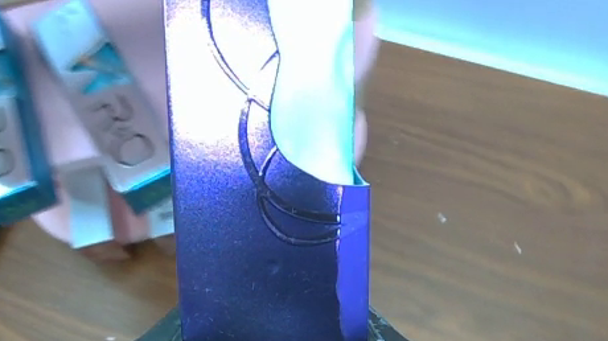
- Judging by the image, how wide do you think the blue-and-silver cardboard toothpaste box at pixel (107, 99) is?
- 4.9 cm
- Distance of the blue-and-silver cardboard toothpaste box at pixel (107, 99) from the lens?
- 38.2 cm
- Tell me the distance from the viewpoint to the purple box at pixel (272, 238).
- 10.4 cm
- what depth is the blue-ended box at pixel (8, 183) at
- 36.4 cm
